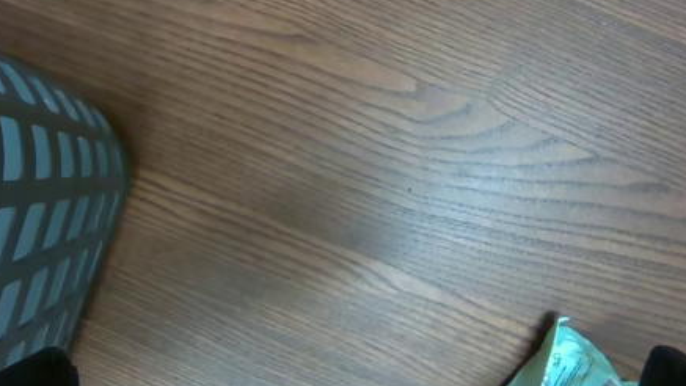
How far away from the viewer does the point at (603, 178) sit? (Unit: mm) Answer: 345
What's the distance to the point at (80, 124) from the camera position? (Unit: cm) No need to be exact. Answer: 25
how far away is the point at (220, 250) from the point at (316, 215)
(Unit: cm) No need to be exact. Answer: 7
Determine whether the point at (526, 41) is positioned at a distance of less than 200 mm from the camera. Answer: No
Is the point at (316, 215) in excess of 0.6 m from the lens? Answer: No
